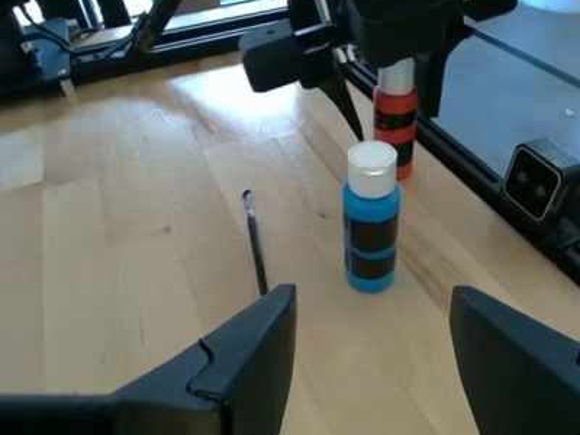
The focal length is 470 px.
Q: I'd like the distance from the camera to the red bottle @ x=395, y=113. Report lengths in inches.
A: Approximately 13.9in.
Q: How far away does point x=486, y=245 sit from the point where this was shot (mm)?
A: The depth is 329mm.
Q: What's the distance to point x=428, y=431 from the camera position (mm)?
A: 236mm or so.
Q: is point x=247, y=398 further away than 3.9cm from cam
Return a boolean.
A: True
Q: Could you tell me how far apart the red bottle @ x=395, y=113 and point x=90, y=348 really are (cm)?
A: That's roughly 26.4cm.
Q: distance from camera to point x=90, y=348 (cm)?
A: Maybe 29.8cm.
